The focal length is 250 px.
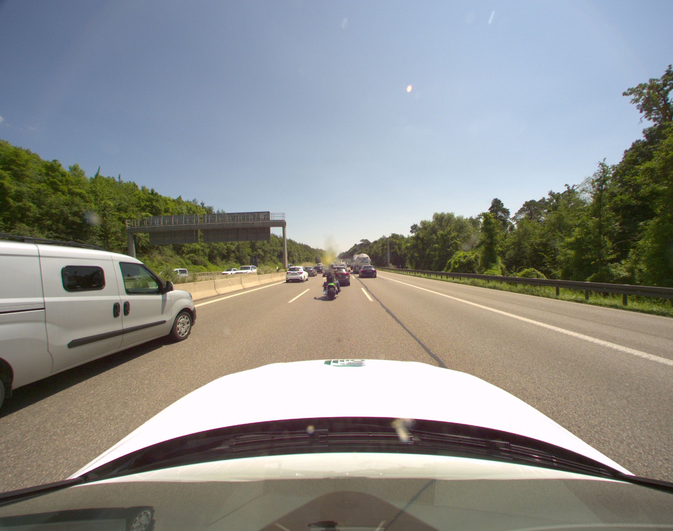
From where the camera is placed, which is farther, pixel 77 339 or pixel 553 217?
pixel 553 217

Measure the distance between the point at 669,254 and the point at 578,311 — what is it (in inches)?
559

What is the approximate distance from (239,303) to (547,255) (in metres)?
36.3

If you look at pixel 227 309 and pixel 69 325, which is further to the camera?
pixel 227 309

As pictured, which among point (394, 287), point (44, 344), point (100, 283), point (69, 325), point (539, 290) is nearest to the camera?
point (44, 344)

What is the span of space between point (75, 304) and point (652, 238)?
25.9m

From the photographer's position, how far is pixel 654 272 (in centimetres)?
1691

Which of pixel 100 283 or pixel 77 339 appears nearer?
pixel 77 339

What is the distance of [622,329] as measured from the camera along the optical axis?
220 inches

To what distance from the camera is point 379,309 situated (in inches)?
338

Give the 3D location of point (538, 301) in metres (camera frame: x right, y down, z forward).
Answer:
(7.53, 1.43, 9.62)

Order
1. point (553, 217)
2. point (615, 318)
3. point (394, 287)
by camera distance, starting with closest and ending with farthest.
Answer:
1. point (615, 318)
2. point (394, 287)
3. point (553, 217)

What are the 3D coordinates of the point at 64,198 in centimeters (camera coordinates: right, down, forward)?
(-3759, -874, 3420)

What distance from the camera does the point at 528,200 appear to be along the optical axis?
211ft

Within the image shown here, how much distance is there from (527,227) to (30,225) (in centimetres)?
6453

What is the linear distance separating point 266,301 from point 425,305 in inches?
263

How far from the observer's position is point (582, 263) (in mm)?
22325

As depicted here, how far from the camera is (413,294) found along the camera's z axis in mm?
12514

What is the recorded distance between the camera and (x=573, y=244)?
2253cm

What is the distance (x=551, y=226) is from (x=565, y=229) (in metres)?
1.91

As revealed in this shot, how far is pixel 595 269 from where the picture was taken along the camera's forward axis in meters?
21.3

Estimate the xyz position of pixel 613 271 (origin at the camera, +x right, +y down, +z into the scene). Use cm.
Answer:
(2022, 53, 1868)

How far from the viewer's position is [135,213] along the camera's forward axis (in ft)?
152
